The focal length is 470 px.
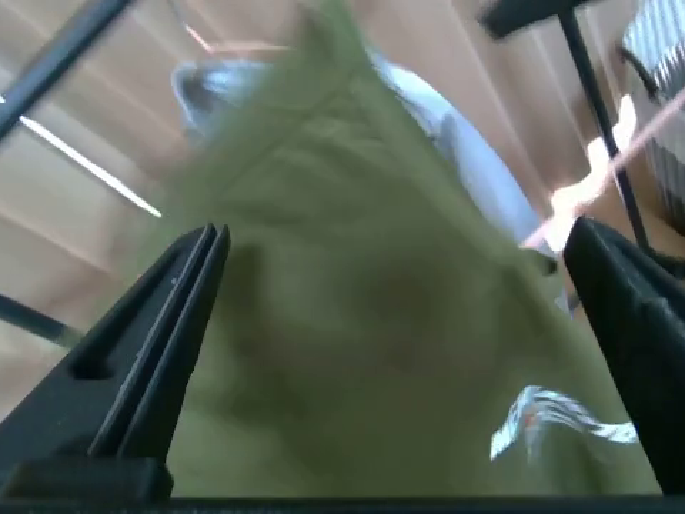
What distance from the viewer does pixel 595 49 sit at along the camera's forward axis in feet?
3.239

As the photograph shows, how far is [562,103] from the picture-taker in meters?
0.980

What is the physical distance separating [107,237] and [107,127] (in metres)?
0.136

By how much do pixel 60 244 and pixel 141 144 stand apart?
6.12 inches

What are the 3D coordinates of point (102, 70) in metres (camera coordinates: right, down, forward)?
(-0.272, -0.211, 0.532)

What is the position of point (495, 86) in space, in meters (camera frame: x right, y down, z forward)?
(0.291, -0.323, 0.860)

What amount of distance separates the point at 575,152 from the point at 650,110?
340 millimetres

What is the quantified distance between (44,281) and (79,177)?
14.2 centimetres

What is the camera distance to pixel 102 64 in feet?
1.738

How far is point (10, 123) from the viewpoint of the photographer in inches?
14.64

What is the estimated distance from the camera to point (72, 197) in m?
0.553

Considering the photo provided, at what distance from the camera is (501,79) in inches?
33.97

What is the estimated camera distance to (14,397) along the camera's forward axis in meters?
0.606

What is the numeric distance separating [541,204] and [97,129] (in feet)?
3.058

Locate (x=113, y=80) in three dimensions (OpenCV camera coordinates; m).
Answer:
(-0.263, -0.204, 0.542)

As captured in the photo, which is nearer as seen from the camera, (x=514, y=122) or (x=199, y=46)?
(x=199, y=46)

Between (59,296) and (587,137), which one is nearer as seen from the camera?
(59,296)

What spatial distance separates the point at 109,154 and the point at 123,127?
37 mm

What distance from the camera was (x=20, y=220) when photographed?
53.3 centimetres

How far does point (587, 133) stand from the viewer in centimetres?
106.6
